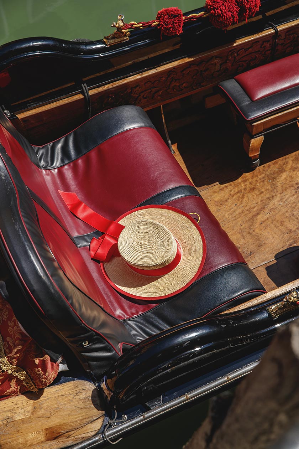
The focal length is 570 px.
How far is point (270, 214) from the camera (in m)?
2.094
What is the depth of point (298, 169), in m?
2.189
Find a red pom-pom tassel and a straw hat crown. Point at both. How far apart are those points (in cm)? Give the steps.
Red pom-pom tassel: pixel (170, 21), depth ≈ 199.3 cm
Straw hat crown: pixel (147, 244), depth ≈ 169.4 cm
Difference across the image ≈ 77.3 cm
Depth difference = 199.3 - 169.4 = 29.9 cm
Distance = sqrt(difference across the image^2 + depth difference^2) = sqrt(77.3^2 + 29.9^2) = 82.9 cm
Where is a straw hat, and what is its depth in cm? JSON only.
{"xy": [156, 253], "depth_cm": 167.6}
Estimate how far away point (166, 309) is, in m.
1.650
